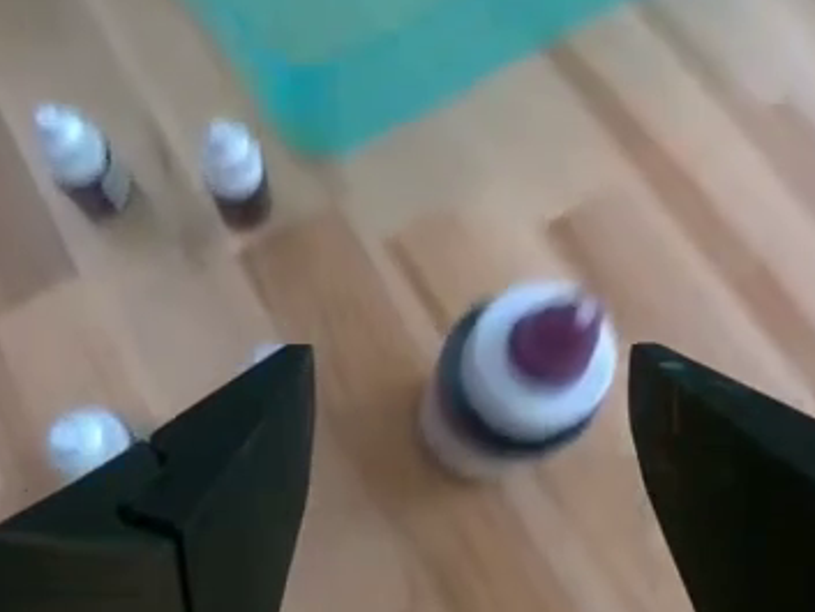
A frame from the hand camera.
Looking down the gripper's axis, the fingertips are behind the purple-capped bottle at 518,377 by 2.1 cm.
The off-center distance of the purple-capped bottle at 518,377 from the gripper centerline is 0.9 cm right.
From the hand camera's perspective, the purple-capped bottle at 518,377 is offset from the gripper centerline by 1.3 cm down.
